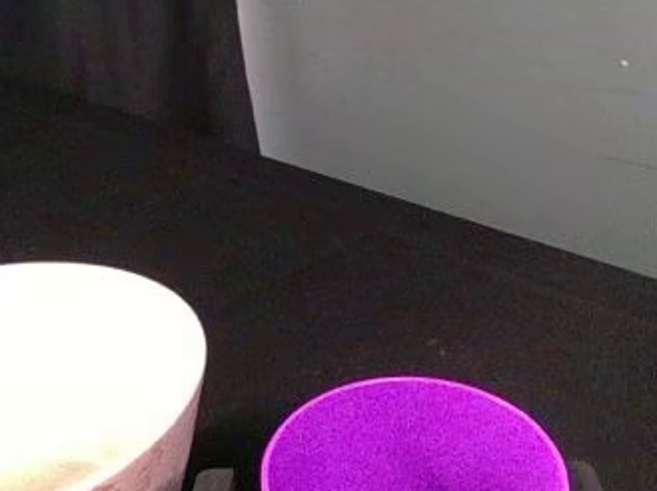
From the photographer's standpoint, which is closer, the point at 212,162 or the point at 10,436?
the point at 10,436

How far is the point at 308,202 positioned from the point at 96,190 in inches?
5.88

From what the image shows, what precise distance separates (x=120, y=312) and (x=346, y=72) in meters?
0.680

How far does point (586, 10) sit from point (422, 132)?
231 mm

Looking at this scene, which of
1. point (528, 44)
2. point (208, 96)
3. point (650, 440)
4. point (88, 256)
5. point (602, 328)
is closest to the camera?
point (650, 440)

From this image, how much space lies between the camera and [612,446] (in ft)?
0.981

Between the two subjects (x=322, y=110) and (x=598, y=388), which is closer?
(x=598, y=388)

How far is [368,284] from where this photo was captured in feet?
1.352

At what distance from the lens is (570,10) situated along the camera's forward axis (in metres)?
0.688

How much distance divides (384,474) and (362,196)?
35.0 cm

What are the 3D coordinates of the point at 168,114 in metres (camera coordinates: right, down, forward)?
(-0.192, -0.158, 0.943)

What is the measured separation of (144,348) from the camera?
257 millimetres

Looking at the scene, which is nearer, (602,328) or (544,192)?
(602,328)

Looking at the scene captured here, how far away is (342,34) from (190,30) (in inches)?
6.84

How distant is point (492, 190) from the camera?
0.817 metres

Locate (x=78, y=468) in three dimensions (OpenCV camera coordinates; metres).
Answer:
(-0.086, 0.076, 0.275)

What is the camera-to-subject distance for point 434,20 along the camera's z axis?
791 millimetres

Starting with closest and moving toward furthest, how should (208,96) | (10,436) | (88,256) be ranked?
(10,436) < (88,256) < (208,96)

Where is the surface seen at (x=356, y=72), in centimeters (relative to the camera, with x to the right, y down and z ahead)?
(3.2, -19.7, 88.7)

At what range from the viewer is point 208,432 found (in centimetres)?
31.8

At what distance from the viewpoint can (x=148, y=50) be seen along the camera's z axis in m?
0.924

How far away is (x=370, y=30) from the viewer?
2.794 feet

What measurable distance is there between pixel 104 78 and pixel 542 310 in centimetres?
69.6
